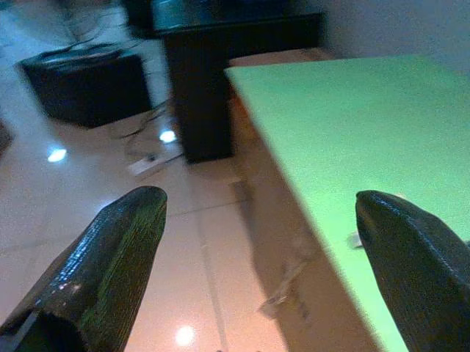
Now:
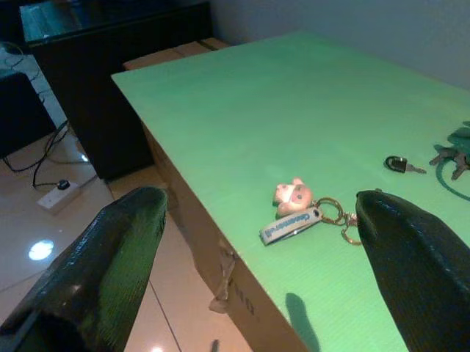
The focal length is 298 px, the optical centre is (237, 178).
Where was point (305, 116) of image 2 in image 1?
[408, 139]
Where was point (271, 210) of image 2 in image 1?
hidden
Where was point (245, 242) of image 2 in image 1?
[333, 240]
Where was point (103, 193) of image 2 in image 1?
[183, 173]
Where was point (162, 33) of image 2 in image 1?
[272, 37]
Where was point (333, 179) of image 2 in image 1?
[431, 205]
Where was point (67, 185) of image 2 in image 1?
[155, 158]
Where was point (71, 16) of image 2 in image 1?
[196, 11]
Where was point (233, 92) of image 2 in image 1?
[337, 103]
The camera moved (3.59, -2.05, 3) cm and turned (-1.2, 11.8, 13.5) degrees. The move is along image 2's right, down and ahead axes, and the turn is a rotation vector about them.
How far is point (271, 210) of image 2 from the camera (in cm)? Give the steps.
Same point in image 1: hidden, so can't triangulate
Estimated depth ≈ 29.2 cm
